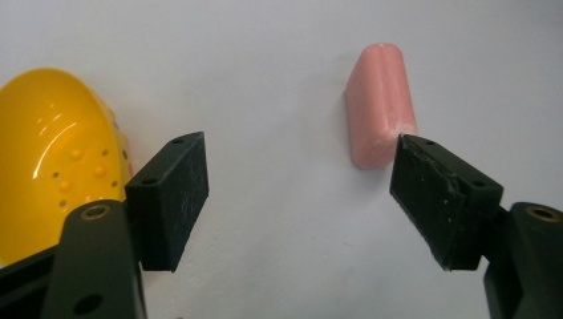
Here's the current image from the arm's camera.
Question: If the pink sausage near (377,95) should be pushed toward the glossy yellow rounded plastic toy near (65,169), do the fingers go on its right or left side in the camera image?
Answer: Right

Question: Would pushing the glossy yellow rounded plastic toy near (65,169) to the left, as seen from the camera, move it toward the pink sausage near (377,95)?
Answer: No

